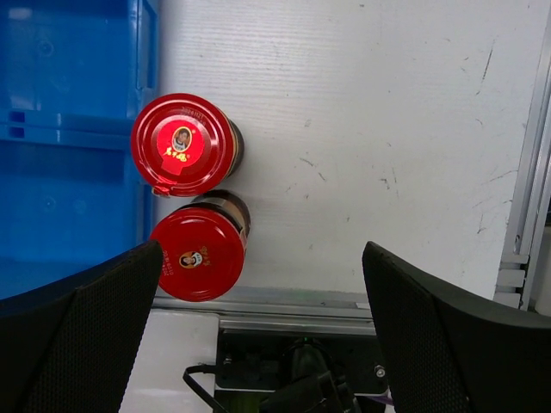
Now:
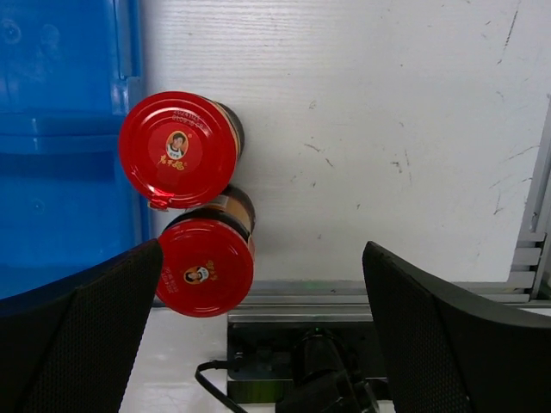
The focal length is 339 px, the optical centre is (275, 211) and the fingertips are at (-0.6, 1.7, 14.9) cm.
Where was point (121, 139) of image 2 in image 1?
[133, 132]
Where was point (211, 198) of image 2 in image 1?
[209, 190]
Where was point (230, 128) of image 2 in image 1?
[229, 129]
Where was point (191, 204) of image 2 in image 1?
[191, 193]
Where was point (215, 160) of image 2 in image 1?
[215, 155]
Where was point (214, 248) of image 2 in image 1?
[209, 235]
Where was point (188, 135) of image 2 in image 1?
[192, 131]
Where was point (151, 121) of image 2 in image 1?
[161, 117]
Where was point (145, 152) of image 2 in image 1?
[153, 144]
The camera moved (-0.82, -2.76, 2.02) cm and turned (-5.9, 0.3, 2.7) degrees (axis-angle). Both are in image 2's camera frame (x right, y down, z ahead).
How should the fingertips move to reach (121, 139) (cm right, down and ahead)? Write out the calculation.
Match in image 1: (133, 132)
Lens distortion: small
With the camera's turn undone = (133, 132) rotated by (5.9, -0.3, -2.7) degrees = (122, 101)
Disparity in y = 101 − 139 = -38 px
Pixels from centre = 101 − 211 = -110 px
Depth = (focal length × move down − pixels from centre × move ahead) ÷ disparity = (339 × (-2.76) − (-110) × 2.02) ÷ (-38) = (-935.64 − (-222.2)) ÷ (-38) = -713.44 ÷ (-38) = 18.8 cm
Right of the camera = (x − centre x) × depth ÷ focal length = (121 − 275) × 18.8 ÷ 339 = -8.5 cm
Down from the camera = (y − centre y) × depth ÷ focal length = (139 − 211) × 18.8 ÷ 339 = -4.0 cm
From the fingertips = (right, down, depth) − fingertips = (-8.5, -4.0, 18.8) − (-0.6, 1.7, 14.9) = (-7.9, -5.7, 3.9) cm
Would the fingertips close on that exact spot? no
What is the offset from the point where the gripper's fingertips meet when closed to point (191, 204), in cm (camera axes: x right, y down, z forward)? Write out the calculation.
Match in image 1: (191, 193)
Lens distortion: small
With the camera's turn undone = (191, 193) rotated by (5.9, -0.3, -2.7) degrees = (187, 162)
Disparity in y = 162 − 204 = -42 px
Pixels from centre = 162 − 211 = -49 px
Depth = (focal length × move down − pixels from centre × move ahead) ÷ disparity = (339 × (-2.76) − (-49) × 2.02) ÷ (-42) = (-935.64 − (-98.98)) ÷ (-42) = -836.66 ÷ (-42) = 19.9 cm
Right of the camera = (x − centre x) × depth ÷ focal length = (191 − 275) × 19.9 ÷ 339 = -4.9 cm
Down from the camera = (y − centre y) × depth ÷ focal length = (204 − 211) × 19.9 ÷ 339 = -0.4 cm
From the fingertips = (right, down, depth) − fingertips = (-4.9, -0.4, 19.9) − (-0.6, 1.7, 14.9) = (-4.3, -2.1, 5.0) cm
Would the fingertips close on that exact spot? no
